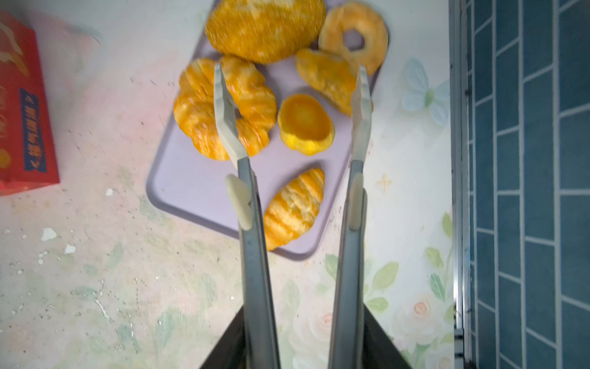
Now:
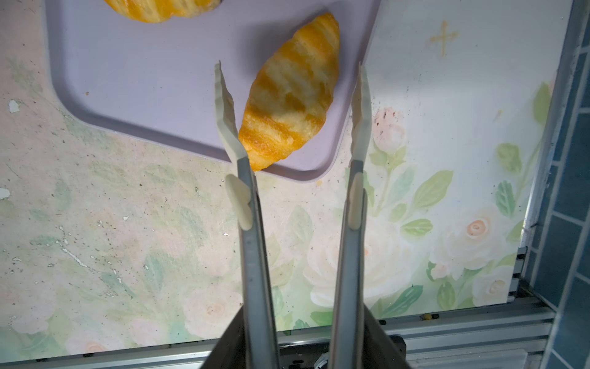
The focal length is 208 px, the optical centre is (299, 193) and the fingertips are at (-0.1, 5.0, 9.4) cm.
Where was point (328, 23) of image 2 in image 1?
[318, 173]
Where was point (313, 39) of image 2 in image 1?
[309, 181]
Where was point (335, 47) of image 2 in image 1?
[321, 186]
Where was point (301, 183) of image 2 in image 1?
[294, 262]
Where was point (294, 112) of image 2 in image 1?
[296, 219]
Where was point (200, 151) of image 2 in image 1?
[227, 233]
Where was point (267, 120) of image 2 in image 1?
[279, 222]
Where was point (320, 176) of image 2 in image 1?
[308, 258]
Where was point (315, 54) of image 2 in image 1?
[310, 189]
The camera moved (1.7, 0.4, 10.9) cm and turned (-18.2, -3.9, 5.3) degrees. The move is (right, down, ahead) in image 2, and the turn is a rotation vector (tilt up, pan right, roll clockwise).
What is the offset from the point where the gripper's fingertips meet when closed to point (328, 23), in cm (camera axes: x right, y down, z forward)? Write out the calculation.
Same point in image 1: (318, 173)
Lens distortion: small, but non-square pixels can throw off triangulation
Estimated depth ~ 16.3 cm
Right of the camera ~ 2.2 cm
Down from the camera ~ -12.5 cm
Offset = (right, down, depth) - fingertips = (2.2, -12.5, 16.3) - (-0.1, 5.0, 9.4) = (2.3, -17.5, 6.9) cm
Between the fingers? no
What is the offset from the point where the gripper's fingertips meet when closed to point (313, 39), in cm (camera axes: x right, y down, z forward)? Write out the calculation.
Same point in image 1: (309, 181)
Lens distortion: small, but non-square pixels can throw off triangulation
Estimated depth ~ 15.9 cm
Right of the camera ~ 1.1 cm
Down from the camera ~ -11.0 cm
Offset = (right, down, depth) - fingertips = (1.1, -11.0, 15.9) - (-0.1, 5.0, 9.4) = (1.2, -16.0, 6.5) cm
Between the fingers? no
